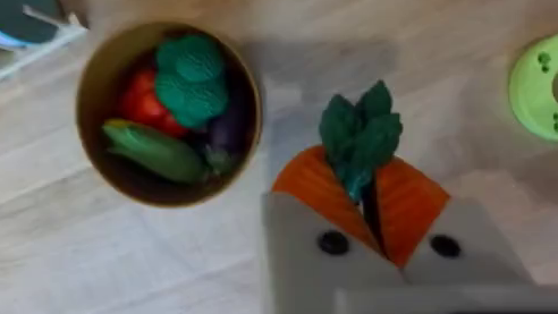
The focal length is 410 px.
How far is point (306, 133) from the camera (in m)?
0.387
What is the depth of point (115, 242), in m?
0.417
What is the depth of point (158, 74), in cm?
31.0
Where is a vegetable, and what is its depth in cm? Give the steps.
Position in the image: (162, 153)
Edges: (103, 127), (207, 174)
Size in the image = sqrt((207 - 103)^2 + (174 - 127)^2) = 114 px
True size ≈ 9.0 cm
Depth = focal length * true size / size in the image = 410 * 9.0 / 114 = 32.4 cm
